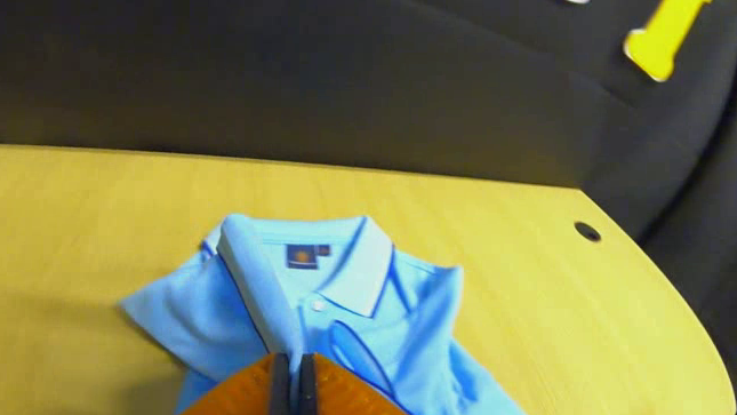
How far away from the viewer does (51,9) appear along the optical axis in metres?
0.17

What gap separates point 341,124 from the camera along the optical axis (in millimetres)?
382

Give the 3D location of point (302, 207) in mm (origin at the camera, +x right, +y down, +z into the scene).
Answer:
(-66, 0, 362)

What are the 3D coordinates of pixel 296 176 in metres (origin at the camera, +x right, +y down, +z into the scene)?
(-0.079, -0.039, 0.398)

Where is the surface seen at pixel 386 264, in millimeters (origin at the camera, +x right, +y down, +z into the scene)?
(17, 57, 318)

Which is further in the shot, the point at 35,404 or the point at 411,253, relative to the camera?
the point at 411,253

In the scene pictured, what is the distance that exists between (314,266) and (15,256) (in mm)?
270

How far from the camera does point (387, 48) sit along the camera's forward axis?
0.32 meters

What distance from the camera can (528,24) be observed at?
1.065 ft

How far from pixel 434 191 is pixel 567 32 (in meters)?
0.28

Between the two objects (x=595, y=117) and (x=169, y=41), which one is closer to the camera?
(x=169, y=41)

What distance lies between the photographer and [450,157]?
45.5cm

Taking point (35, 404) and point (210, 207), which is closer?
point (35, 404)

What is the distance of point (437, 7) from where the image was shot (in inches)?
11.47

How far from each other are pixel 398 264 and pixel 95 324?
0.25 m

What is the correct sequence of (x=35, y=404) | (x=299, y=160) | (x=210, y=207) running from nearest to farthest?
(x=35, y=404) < (x=210, y=207) < (x=299, y=160)

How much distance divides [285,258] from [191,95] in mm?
197

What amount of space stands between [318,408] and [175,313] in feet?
0.49

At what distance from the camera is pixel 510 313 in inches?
11.68

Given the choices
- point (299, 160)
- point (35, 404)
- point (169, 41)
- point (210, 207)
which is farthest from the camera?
point (299, 160)

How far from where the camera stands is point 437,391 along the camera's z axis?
21.6 cm

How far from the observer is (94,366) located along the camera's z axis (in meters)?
0.16

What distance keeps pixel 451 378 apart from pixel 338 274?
0.13 m
